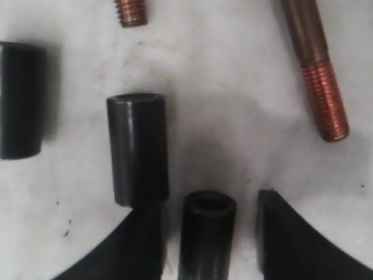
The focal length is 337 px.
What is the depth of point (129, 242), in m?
0.08
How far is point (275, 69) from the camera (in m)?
0.12
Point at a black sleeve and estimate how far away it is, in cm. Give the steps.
Position in the image: (205, 252)
Opposite edges: (180, 243), (230, 248)
Size in the image = √((230 − 180)² + (248 − 243)²) = 50 px
True size ≈ 1.7 cm
Distance = focal length × true size ÷ size in the image = 337 × 1.7 ÷ 50 = 11.5 cm
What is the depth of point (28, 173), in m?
0.12
